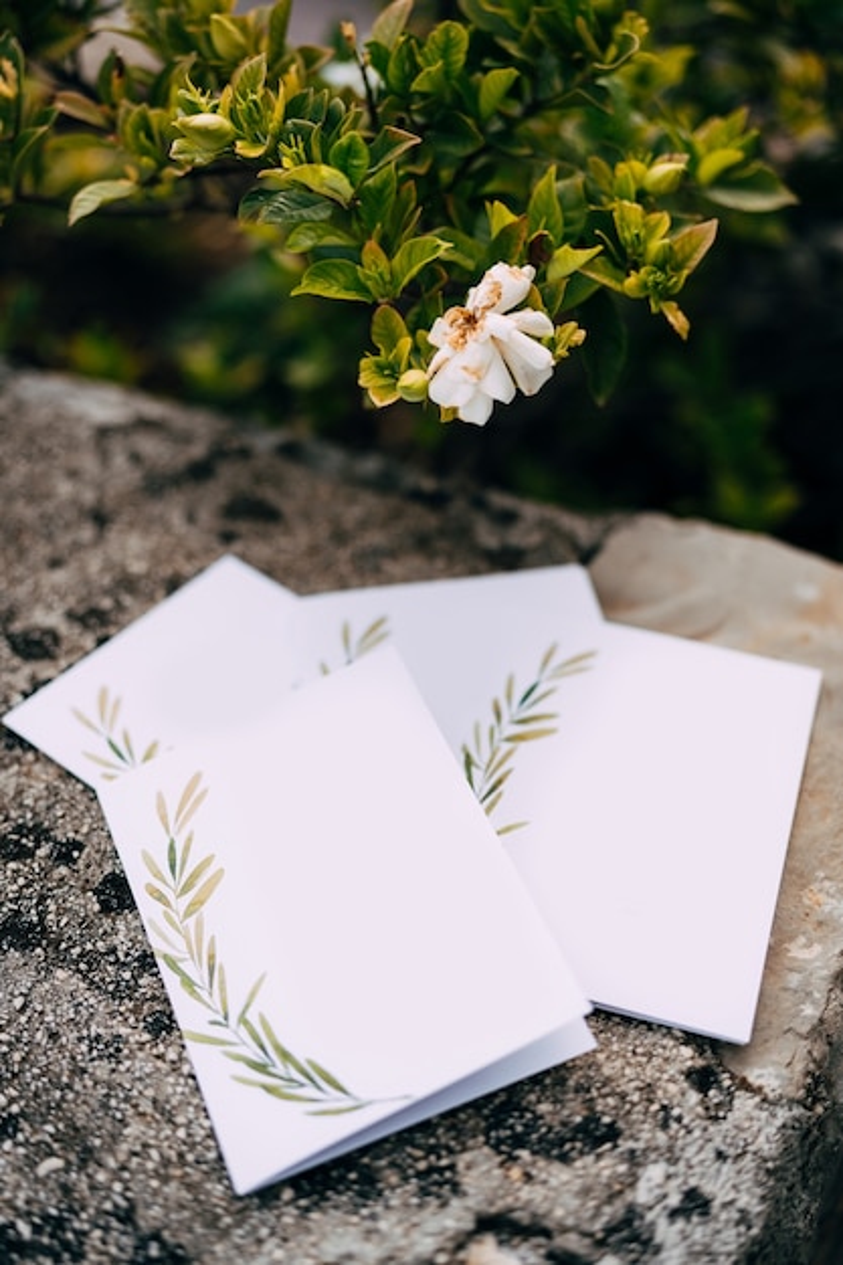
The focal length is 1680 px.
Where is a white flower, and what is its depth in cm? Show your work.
Position in the image: (490, 346)
Edges: (457, 415), (528, 265)
Size in the image = sqrt((528 - 457)^2 + (415 - 265)^2) = 166 px
Actual size: about 5.9 cm
Depth = focal length * actual size / size in the image = 1680 * 5.9 / 166 = 59.7 cm
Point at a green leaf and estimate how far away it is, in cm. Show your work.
Position in the image: (284, 207)
Edges: (241, 205), (332, 209)
Size in the image = sqrt((332 - 241)^2 + (209 - 205)^2) = 91 px
Actual size: about 3.4 cm
Depth = focal length * actual size / size in the image = 1680 * 3.4 / 91 = 62.8 cm
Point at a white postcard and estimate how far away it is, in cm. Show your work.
Position in the image: (336, 924)
Edges: (251, 722), (421, 1118)
Size in the image = sqrt((421 - 251)^2 + (1118 - 722)^2) = 431 px
Actual size: about 16.0 cm
Depth = focal length * actual size / size in the image = 1680 * 16.0 / 431 = 62.4 cm
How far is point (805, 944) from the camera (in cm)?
64.4
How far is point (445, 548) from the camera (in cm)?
80.4
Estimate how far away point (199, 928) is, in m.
0.636
